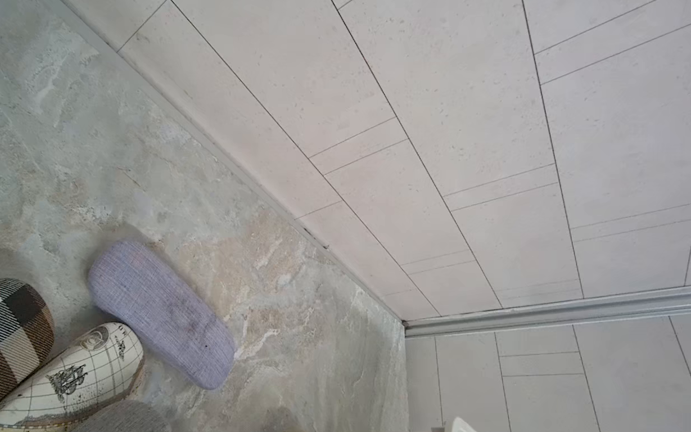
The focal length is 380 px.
The spot at (314, 407) lies at roughly 490 mm from the camera.
The distance from the spot at (527, 238) to the spot at (314, 407) is 404 mm.
Measured from the camera, the spot at (590, 186) is 551 mm away.
The camera sees the spot at (424, 394) at a depth of 826 mm.
The spot at (656, 9) has a depth from the camera of 383 mm.
Along the optical axis, the spot at (237, 95) is offset behind the spot at (10, 339) by 242 mm.
A string stretched from the spot at (424, 394) to the spot at (237, 95) would measure 691 mm.
